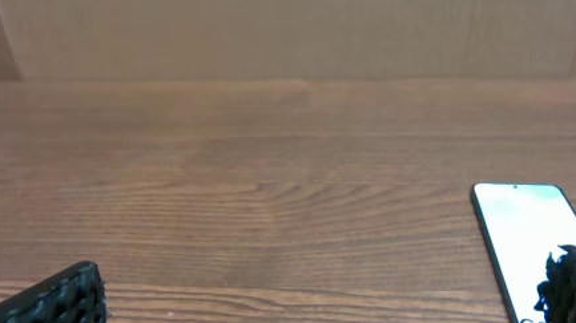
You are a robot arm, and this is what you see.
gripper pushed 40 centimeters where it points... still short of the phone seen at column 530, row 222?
Nope.
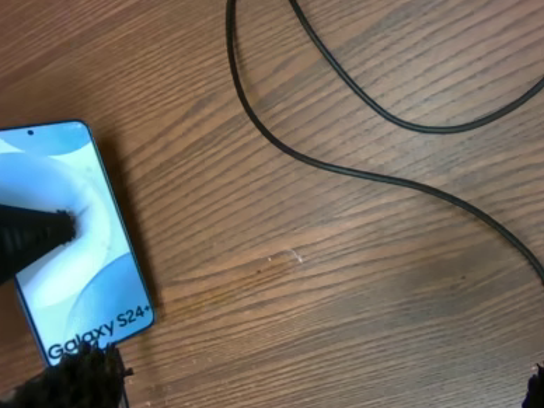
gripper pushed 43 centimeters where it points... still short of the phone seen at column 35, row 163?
Nope.
